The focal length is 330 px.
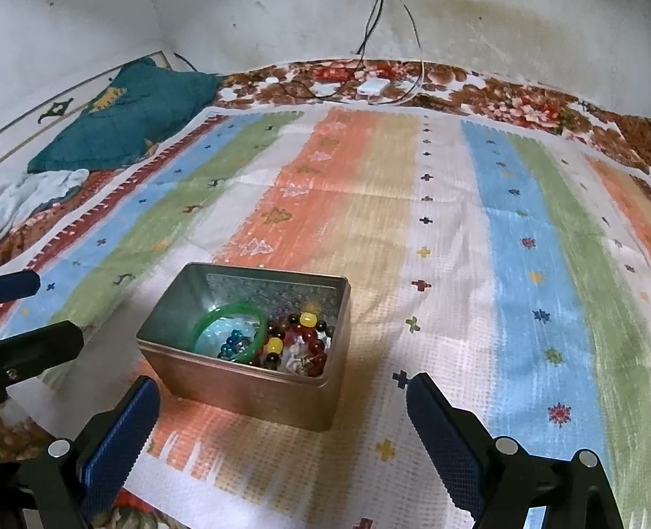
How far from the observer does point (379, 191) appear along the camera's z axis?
45.9 centimetres

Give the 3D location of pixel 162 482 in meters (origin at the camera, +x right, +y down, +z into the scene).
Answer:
(-0.115, 0.158, 0.176)

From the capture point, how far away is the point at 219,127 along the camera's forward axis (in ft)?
2.495

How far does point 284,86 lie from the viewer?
3.110 ft

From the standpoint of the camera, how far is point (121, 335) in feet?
0.916

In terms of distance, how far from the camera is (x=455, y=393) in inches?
8.89

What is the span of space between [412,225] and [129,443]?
0.374 meters

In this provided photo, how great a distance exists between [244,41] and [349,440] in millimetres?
1323

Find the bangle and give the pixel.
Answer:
(207, 320)

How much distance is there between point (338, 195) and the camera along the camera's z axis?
0.459 metres

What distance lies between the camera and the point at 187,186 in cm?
52.5

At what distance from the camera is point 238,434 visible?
209 millimetres

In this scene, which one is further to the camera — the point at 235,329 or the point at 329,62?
the point at 329,62

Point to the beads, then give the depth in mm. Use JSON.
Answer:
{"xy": [300, 342], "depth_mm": 262}

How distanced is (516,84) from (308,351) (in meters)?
1.084

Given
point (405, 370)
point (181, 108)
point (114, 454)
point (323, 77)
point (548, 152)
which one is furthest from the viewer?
point (323, 77)

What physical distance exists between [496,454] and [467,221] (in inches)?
14.46

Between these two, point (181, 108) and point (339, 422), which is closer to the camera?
point (339, 422)

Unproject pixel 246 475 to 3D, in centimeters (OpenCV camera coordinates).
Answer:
(-5.1, 14.2, 18.3)
